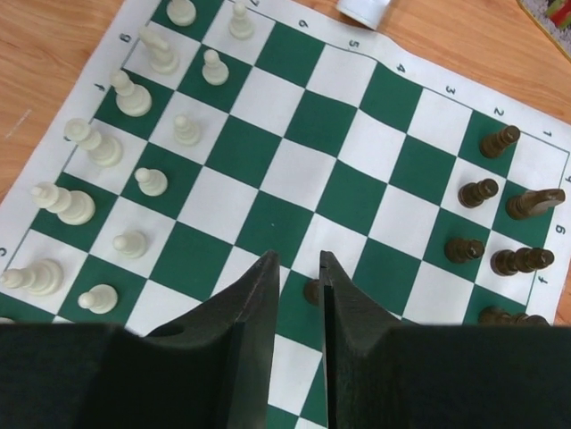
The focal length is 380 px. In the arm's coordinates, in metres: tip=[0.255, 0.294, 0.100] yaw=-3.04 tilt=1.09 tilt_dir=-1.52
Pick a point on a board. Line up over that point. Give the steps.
Board: pixel (335, 158)
Going straight down, the gripper lands at: (291, 274)
Offset right in the picture ≈ 0.027 m
Offset up in the picture ≈ 0.074 m
Picture right, in the arm's axes = (cos(yaw), sin(yaw)) = (cos(-3.04), sin(-3.04)) = (-0.995, -0.101)
Picture up, in the arm's axes = (-sin(yaw), cos(yaw)) = (0.101, -0.995)
Move = offset right × picture right + offset up × picture up = 0.027 × (-0.995, -0.101) + 0.074 × (0.101, -0.995) = (-0.019, -0.076) m
Target = tip + move = (0.255, 0.294) + (-0.019, -0.076) = (0.236, 0.218) m
Distance to move = √((-0.019)² + (-0.076)²) = 0.078 m
Already lined up (within 0.02 m)? 0.078 ≥ 0.02, so no
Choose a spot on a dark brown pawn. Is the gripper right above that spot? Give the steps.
Dark brown pawn: pixel (497, 140)
Going straight down, the gripper lands at: (291, 274)
Offset right in the picture ≈ 0.127 m
Offset up in the picture ≈ 0.084 m
Picture right, in the arm's axes = (cos(yaw), sin(yaw)) = (cos(-3.04), sin(-3.04)) = (-0.995, -0.101)
Picture up, in the arm's axes = (-sin(yaw), cos(yaw)) = (0.101, -0.995)
Move = offset right × picture right + offset up × picture up = 0.127 × (-0.995, -0.101) + 0.084 × (0.101, -0.995) = (-0.118, -0.096) m
Target = tip + move = (0.255, 0.294) + (-0.118, -0.096) = (0.137, 0.198) m
Distance to move = √((-0.118)² + (-0.096)²) = 0.152 m
Lined up (within 0.02 m)? 0.152 ≥ 0.02, so no
